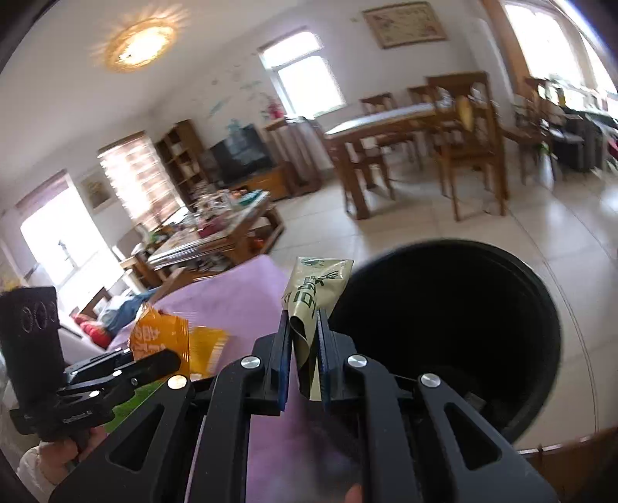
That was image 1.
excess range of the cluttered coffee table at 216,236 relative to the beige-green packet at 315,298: 1.64 metres
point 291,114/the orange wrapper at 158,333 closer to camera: The orange wrapper at 158,333
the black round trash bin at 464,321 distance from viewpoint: 0.26 metres
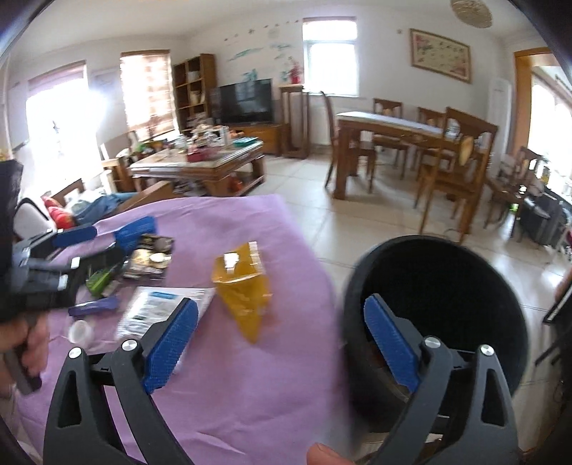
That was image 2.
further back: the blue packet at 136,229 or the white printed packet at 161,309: The blue packet
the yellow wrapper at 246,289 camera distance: 0.20 metres
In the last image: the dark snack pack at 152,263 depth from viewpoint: 0.27 metres
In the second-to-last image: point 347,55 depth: 2.18 metres
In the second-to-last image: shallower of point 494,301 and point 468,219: Point 494,301
